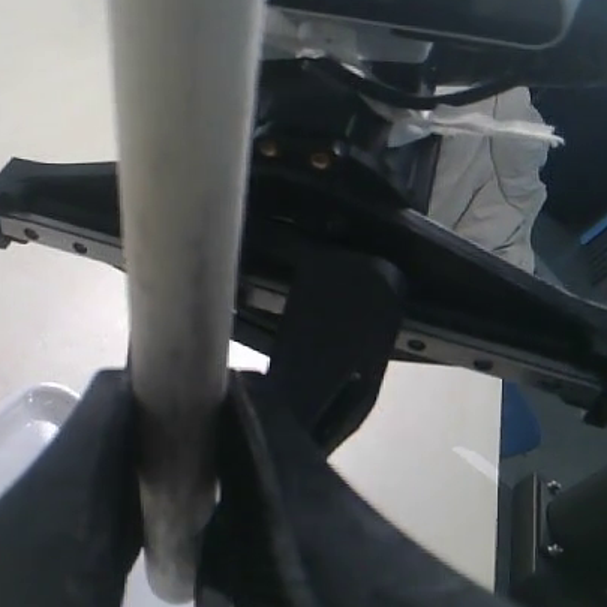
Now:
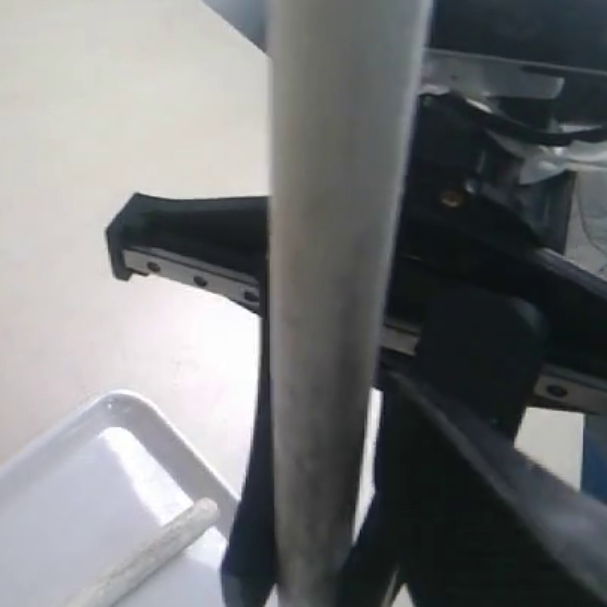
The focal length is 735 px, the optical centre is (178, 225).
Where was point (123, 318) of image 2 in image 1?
[43, 310]
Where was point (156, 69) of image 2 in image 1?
[68, 56]
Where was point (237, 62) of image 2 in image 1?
hidden
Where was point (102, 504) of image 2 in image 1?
hidden
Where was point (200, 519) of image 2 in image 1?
hidden
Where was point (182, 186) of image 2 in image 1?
hidden
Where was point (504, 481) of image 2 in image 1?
on the gripper
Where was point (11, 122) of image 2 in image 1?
out of view
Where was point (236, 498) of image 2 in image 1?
hidden
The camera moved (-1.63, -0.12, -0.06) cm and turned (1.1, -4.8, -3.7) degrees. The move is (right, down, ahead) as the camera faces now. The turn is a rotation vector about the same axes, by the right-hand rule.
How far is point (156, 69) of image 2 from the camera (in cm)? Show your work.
Match in image 1: (68, 56)
Lens distortion: small
Corrected for the turn = (68, 56) rotated by (-1.1, 4.8, 3.7) degrees = (141, 67)
Parallax in x = 141 - 156 = -15 px
Pixels from centre = 141 - 178 = -37 px
Depth = (focal length × move right - pixels from centre × move ahead) / parallax = (735 × (-1.63) - (-37) × (-0.06)) / (-15) = (-1198.05 - 2.22) / (-15) = -1200.27 / (-15) = 80.0 cm
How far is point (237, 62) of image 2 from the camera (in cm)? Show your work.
Match in image 1: hidden, so can't triangulate
Estimated depth ≈ 94.3 cm
